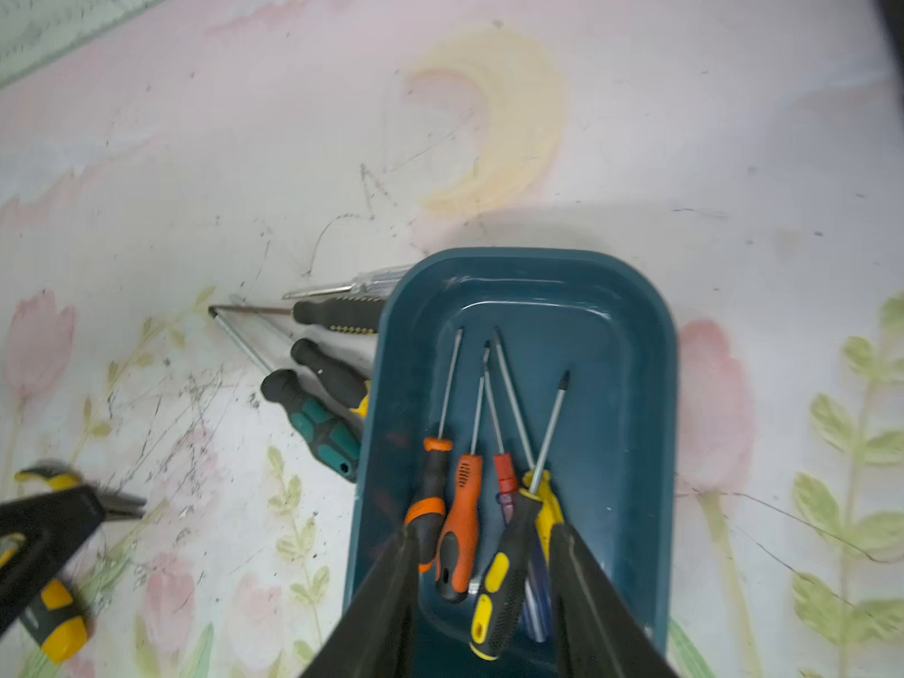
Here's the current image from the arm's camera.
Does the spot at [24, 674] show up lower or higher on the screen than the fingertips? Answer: lower
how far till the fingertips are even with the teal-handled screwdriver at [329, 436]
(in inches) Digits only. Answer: 5.8
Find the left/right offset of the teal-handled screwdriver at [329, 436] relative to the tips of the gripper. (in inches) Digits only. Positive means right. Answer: -4.3
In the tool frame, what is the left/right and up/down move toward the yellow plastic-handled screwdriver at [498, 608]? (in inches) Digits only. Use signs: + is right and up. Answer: (0.4, -5.4)
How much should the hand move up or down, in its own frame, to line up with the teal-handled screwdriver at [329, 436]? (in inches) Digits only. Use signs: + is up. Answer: -3.7
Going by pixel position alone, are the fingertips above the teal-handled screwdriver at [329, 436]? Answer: no
